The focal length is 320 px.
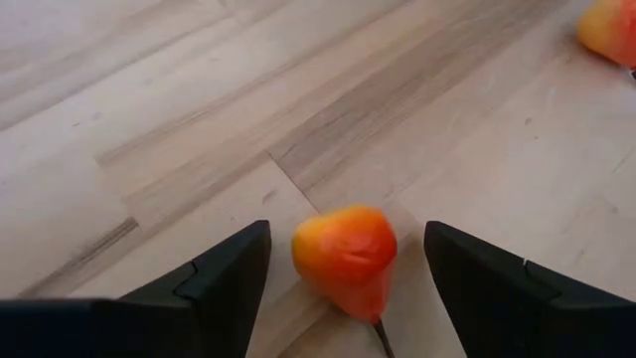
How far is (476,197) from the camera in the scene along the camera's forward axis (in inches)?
4.87

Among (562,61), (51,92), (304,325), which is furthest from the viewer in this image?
(562,61)

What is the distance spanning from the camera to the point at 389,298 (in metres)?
0.108

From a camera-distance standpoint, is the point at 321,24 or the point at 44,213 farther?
the point at 321,24

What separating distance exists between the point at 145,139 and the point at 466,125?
12.9cm

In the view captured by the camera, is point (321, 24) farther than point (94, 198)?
Yes

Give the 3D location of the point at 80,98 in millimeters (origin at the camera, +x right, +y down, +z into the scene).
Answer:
(-95, -33, 127)

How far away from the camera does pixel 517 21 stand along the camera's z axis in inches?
6.25

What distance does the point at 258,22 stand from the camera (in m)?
0.147

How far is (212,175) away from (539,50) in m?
0.161

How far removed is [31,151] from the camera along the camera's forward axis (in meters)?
0.118

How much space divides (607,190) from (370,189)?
0.098 m

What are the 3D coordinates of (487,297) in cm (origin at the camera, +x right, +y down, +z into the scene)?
(3.8, 2.6, 7.3)

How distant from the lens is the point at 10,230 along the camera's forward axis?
0.108 meters

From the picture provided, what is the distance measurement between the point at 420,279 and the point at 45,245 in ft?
0.420

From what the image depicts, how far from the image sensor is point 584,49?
0.155 m

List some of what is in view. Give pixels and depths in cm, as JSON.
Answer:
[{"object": "tiny orange-red fruit", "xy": [346, 260], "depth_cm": 8.8}]

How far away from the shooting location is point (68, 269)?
0.343 feet
